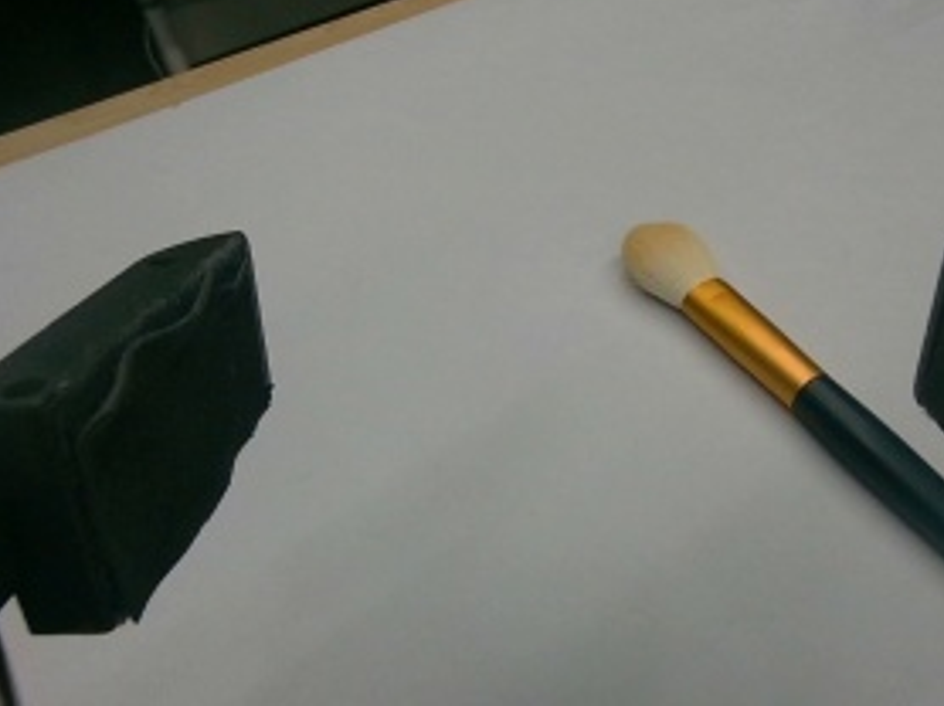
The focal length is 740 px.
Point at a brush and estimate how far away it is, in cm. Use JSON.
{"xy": [670, 266], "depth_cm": 22.2}
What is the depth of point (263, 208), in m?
0.29
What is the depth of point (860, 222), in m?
0.25
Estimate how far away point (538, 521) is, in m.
0.17
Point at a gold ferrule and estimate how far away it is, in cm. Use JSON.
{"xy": [721, 310], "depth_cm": 20.6}
